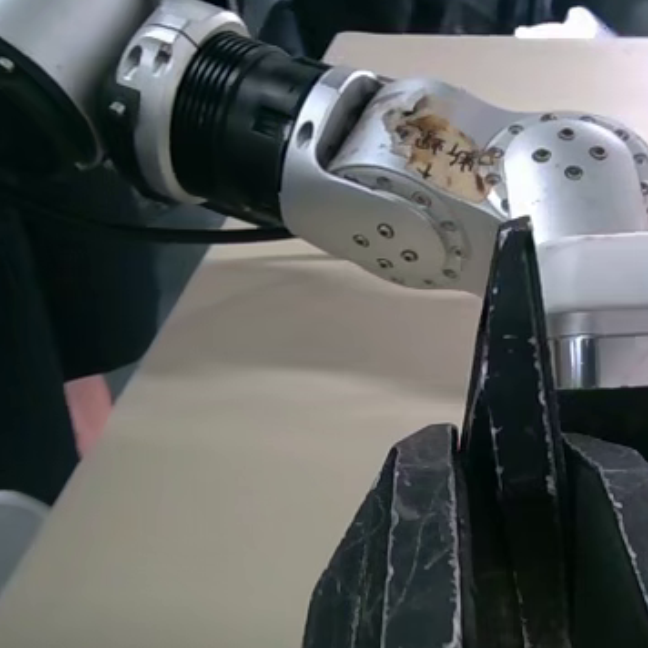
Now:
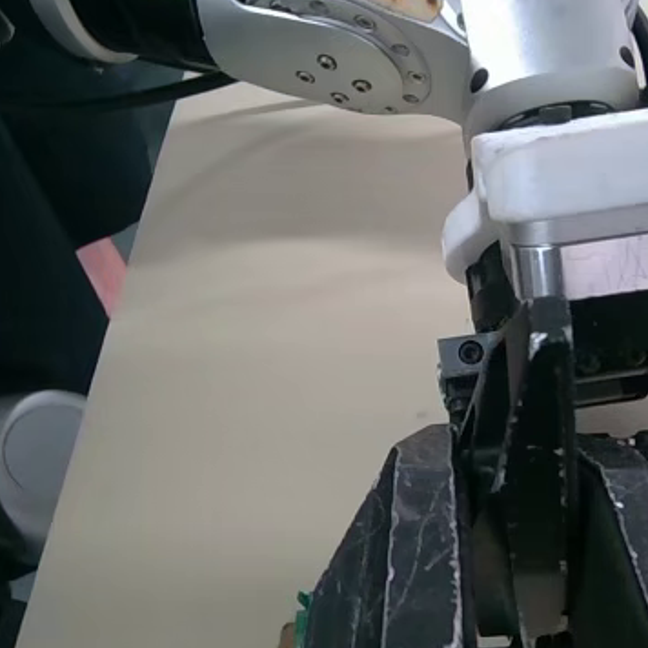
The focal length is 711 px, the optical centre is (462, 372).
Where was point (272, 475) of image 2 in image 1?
[241, 588]
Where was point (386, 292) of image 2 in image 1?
[385, 431]
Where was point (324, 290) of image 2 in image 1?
[326, 421]
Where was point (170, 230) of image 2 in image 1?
[187, 346]
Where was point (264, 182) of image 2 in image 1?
[286, 320]
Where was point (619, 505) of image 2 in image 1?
on the gripper
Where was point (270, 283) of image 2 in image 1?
[274, 407]
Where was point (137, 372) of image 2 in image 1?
[126, 469]
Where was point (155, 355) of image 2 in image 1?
[147, 456]
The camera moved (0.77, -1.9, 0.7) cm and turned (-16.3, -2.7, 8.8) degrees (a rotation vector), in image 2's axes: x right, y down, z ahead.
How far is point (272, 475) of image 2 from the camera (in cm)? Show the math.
Same point in image 1: (241, 588)
Lens distortion: small
Without the rotation = (241, 588) rotated by (16.3, 2.7, -8.8) degrees = (305, 405)
Parallax in y = 405 - 475 = -70 px
Pixels from centre = 405 - 372 = 33 px
Depth = (focal length * move down - pixels from centre * move ahead) / parallax = (711 * (-1.9) - 33 * 0.7) / (-70) = (-1350.9 - 23.1) / (-70) = -1374 / (-70) = 19.6 cm
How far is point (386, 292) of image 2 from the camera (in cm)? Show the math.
Same point in image 1: (385, 431)
Lens distortion: small
Without the rotation = (385, 431) rotated by (16.3, 2.7, -8.8) degrees = (412, 236)
Parallax in y = 236 - 292 = -56 px
Pixels from centre = 236 - 372 = -136 px
Depth = (focal length * move down - pixels from centre * move ahead) / parallax = (711 * (-1.9) - (-136) * 0.7) / (-56) = (-1350.9 - (-95.2)) / (-56) = -1255.7 / (-56) = 22.4 cm
